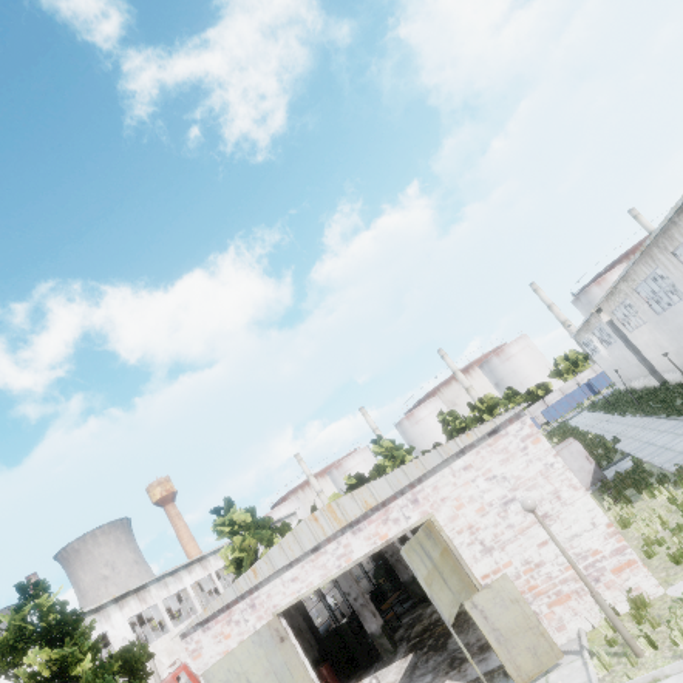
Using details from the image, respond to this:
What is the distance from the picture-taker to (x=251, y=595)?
1434cm

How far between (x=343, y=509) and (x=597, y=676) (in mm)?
6599

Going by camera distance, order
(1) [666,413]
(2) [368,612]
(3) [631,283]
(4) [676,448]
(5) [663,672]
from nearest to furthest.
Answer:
(5) [663,672], (2) [368,612], (4) [676,448], (1) [666,413], (3) [631,283]

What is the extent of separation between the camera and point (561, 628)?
11699 millimetres

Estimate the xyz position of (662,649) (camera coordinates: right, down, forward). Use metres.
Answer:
(6.00, 5.86, 9.29)

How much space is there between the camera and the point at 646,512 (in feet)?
51.0

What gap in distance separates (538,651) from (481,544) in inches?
99.6

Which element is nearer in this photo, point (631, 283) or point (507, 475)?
point (507, 475)

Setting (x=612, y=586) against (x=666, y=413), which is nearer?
(x=612, y=586)

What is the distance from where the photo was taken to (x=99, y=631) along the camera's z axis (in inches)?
1371

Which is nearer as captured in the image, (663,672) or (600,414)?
(663,672)

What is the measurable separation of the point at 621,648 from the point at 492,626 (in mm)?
2518

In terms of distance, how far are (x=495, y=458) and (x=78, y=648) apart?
15.1 m

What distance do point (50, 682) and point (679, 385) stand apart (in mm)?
39300

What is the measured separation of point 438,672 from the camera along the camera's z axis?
1405 centimetres

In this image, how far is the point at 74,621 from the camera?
15.6m

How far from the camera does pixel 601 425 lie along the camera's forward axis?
41895mm

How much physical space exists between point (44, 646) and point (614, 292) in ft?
124

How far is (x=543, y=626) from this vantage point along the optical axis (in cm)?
1093

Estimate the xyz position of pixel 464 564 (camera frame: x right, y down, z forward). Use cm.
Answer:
(312, 581, 1256)

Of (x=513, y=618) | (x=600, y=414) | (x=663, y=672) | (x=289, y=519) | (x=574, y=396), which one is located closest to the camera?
(x=663, y=672)

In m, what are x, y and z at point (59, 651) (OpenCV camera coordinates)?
(-8.95, 9.87, 14.61)

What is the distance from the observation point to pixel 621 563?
11.5 metres
